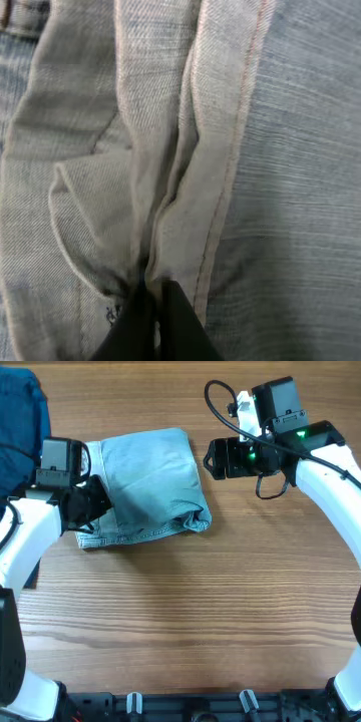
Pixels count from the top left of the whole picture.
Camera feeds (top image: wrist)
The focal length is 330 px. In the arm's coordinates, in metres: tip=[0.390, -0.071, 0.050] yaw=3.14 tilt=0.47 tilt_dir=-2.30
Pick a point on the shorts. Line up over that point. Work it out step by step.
Shorts: at (341, 151)
Spot straight below the gripper: (140, 272)
Offset right in the image: about 0.098 m
Offset up in the image: about 0.042 m
Image right, in the arm's axes = (cos(yaw), sin(yaw)) = (cos(3.14), sin(3.14)) = (-1.000, 0.002)
Image up, in the arm's axes = (-sin(yaw), cos(yaw)) = (-0.002, -1.000)
Move = offset right * image right + offset up * image up = 0.098 * (-1.000, 0.002) + 0.042 * (-0.002, -1.000) = (-0.098, -0.042) m
New position = tip + move = (0.390, -0.071) + (-0.098, -0.042) = (0.292, -0.113) m
Length of the move = sqrt((-0.098)^2 + (-0.042)^2) = 0.107 m
Already lined up (within 0.02 m)? 0.107 >= 0.02, so no
